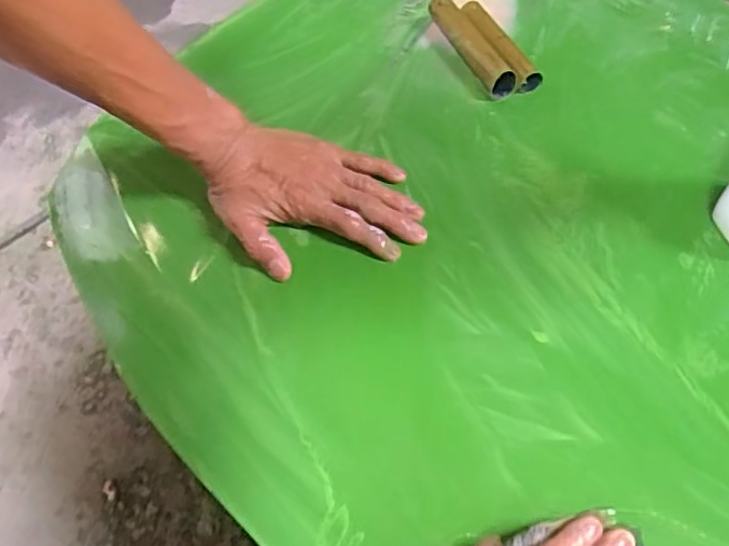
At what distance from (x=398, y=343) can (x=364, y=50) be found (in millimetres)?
340

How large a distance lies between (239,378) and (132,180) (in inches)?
9.36

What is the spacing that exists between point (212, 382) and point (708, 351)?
35.1 centimetres

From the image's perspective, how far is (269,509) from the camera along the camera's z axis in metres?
0.445

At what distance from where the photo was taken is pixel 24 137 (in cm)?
108.4

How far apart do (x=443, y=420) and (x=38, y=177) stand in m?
0.864

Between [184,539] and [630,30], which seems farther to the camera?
[184,539]

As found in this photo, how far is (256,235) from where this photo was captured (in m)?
0.491

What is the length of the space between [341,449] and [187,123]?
0.848 feet

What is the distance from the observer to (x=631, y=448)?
15.73 inches

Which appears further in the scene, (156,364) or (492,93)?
(492,93)

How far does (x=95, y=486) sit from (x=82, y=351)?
0.602ft

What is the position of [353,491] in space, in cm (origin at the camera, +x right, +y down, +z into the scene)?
(-0.5, 13.9, 42.6)

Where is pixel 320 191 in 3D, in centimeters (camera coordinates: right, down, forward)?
(-3.4, -6.5, 50.4)

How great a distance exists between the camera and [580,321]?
1.477 feet

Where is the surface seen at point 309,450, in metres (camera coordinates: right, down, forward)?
(-0.035, 0.116, 0.441)

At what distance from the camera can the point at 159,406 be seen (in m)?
0.493

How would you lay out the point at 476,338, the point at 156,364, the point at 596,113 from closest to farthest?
the point at 476,338 → the point at 156,364 → the point at 596,113

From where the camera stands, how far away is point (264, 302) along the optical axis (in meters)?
0.493

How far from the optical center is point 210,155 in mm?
500

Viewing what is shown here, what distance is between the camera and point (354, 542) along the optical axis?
419 mm

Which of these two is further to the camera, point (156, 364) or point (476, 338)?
point (156, 364)

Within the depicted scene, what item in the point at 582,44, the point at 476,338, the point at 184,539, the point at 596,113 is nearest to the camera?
the point at 476,338
